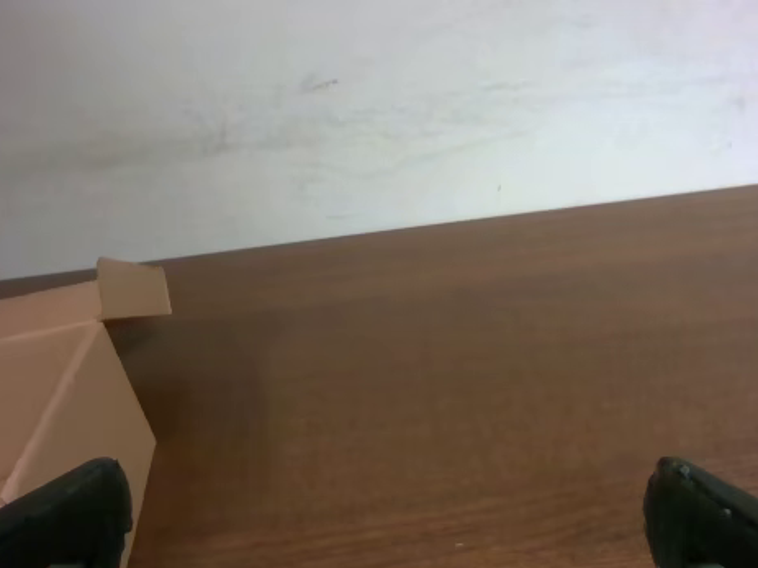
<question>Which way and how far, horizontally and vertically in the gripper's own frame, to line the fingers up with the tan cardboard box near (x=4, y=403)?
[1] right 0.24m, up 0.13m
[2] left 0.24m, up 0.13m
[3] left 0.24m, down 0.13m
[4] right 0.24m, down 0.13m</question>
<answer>3</answer>
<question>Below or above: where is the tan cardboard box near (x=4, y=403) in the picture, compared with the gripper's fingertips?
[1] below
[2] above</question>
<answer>2</answer>
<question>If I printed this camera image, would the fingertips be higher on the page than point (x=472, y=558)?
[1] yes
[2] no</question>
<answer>1</answer>
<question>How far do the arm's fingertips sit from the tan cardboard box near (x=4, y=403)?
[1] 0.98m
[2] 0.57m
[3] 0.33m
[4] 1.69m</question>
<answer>3</answer>
